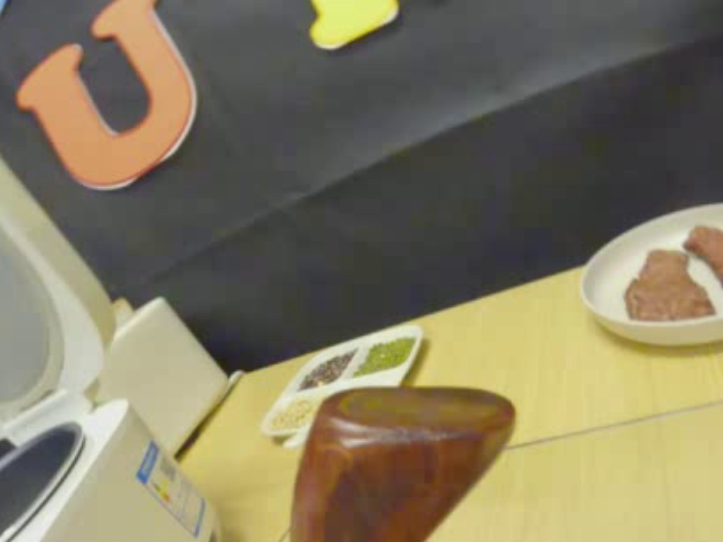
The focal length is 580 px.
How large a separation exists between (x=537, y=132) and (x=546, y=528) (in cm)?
51.6

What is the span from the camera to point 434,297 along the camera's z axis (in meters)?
0.737

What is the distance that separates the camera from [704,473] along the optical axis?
10.21 inches

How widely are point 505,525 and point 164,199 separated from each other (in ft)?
2.233

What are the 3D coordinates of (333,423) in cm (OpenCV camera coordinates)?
(-0.4, 2.6, 8.4)

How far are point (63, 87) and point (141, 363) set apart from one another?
534mm

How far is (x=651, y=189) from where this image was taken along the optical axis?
2.042 ft

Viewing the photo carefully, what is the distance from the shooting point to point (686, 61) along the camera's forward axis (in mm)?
558

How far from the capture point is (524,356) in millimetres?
496

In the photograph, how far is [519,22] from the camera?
1.986ft

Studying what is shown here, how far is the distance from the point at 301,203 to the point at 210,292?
206 millimetres

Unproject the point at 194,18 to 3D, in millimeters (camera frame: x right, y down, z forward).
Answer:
(-223, -409, 703)

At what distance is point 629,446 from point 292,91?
0.603 meters

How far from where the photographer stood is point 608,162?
62.8 centimetres

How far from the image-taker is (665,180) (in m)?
0.615

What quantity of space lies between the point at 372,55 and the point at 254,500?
1.895ft

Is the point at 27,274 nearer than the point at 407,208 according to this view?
Yes

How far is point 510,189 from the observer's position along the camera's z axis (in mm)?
671

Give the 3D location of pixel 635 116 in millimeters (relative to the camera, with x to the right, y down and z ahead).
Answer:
(318, -219, 602)

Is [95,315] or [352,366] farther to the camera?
[352,366]

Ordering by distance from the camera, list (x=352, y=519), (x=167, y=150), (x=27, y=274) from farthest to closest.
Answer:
(x=167, y=150), (x=27, y=274), (x=352, y=519)

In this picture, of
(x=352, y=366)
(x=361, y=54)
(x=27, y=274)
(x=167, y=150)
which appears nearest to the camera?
(x=27, y=274)
